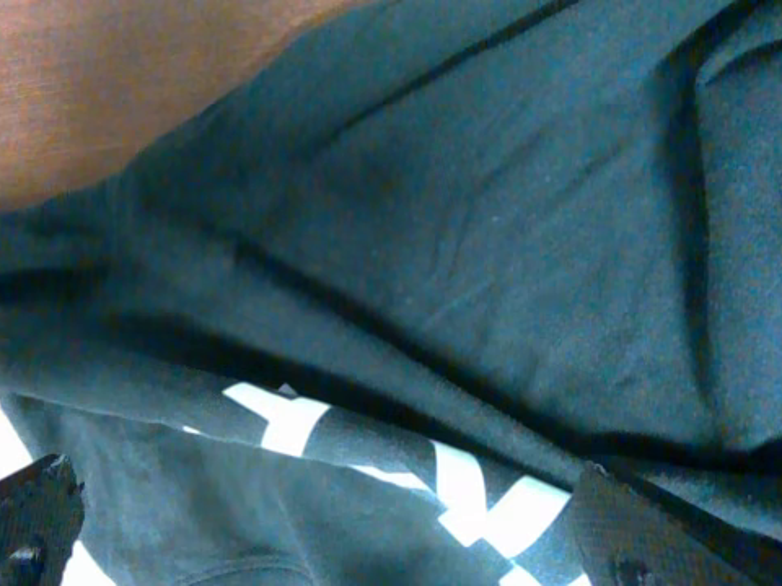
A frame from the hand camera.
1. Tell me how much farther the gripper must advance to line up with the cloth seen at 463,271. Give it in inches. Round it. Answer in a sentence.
Measured along the approach axis, the fingertips are short of the cloth seen at 463,271 by 5 in.
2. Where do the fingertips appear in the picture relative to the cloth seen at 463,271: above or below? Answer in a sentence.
In the picture, the fingertips are below the cloth seen at 463,271.
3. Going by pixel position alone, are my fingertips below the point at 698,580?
No.
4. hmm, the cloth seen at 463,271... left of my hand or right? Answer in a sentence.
Aligning the TCP with the cloth seen at 463,271 requires a shift to the right.
